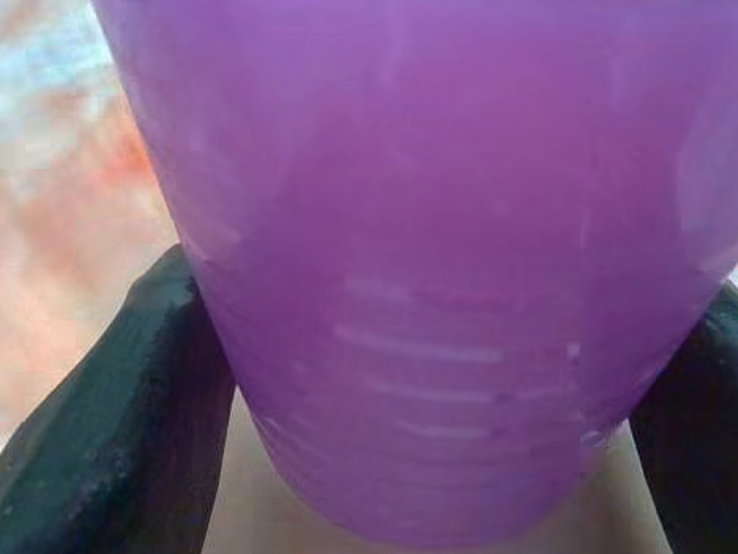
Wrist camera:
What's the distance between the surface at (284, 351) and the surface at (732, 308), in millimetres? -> 48
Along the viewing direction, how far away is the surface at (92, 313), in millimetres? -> 136
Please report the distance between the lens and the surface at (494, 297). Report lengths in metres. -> 0.052
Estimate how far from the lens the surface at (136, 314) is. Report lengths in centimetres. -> 7.0
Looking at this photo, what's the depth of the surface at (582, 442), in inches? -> 2.9
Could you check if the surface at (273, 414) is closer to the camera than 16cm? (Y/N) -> Y
